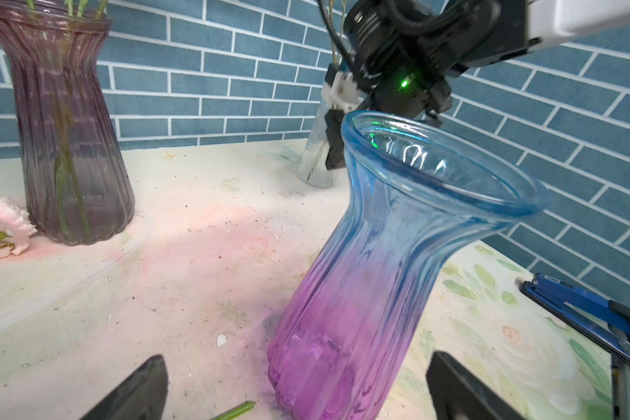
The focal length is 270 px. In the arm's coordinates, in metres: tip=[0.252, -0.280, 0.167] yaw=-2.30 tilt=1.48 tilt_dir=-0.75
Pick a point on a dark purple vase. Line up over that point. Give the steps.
Dark purple vase: at (80, 199)
Spot straight below the gripper: below the picture
Gap right in the picture ≈ -0.215 m
Gap up in the picture ≈ 0.194 m
Picture right, in the arm's axes = (cos(yaw), sin(yaw)) = (cos(-2.30), sin(-2.30)) = (-0.666, -0.746)
Picture up, in the arm's axes = (-sin(yaw), cos(yaw)) = (0.746, -0.666)
Move = gap right × picture right + gap up × picture up = -0.215 × (-0.666, -0.746) + 0.194 × (0.746, -0.666) = (0.288, 0.031) m
New position = tip + move = (0.252, -0.280) + (0.288, 0.031) = (0.540, -0.249) m
Distance to move = √(0.288² + 0.031²) = 0.290 m
Lined up before the move (within 0.02 m)? 0.290 ≥ 0.02, so no
